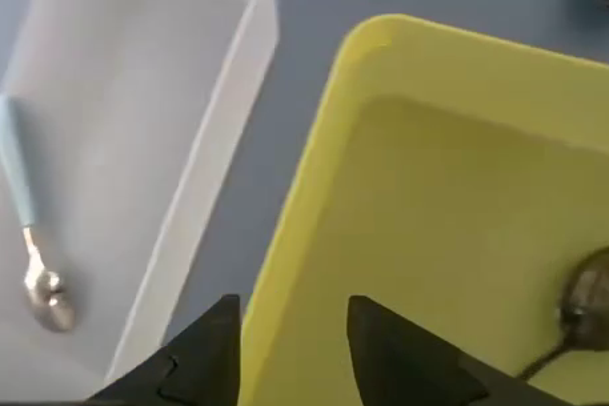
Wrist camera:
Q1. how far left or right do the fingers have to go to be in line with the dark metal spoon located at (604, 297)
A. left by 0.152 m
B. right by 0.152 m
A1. B

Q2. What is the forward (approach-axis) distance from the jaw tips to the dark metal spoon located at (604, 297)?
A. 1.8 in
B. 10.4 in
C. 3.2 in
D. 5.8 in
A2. C

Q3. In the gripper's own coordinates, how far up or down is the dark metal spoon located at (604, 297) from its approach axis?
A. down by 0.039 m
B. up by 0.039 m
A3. A

